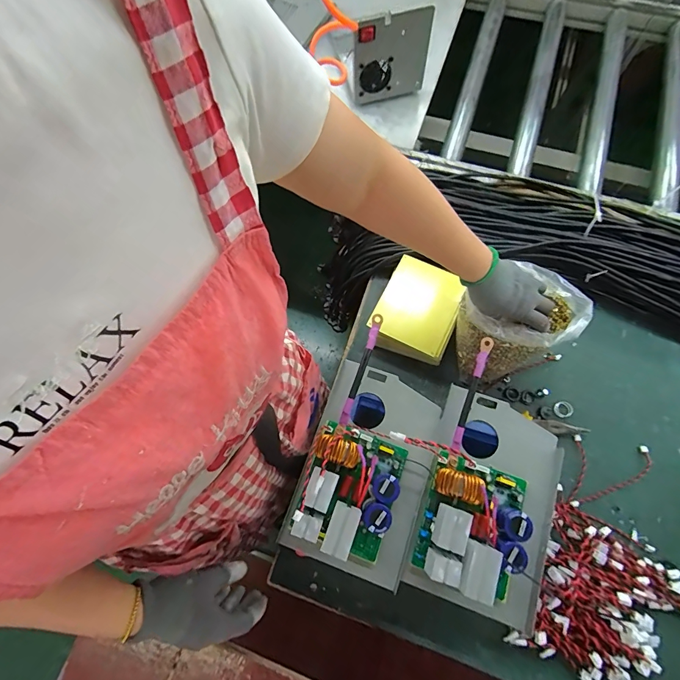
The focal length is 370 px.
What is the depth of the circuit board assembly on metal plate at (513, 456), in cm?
48.7
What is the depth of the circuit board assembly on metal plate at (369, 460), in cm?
51.6
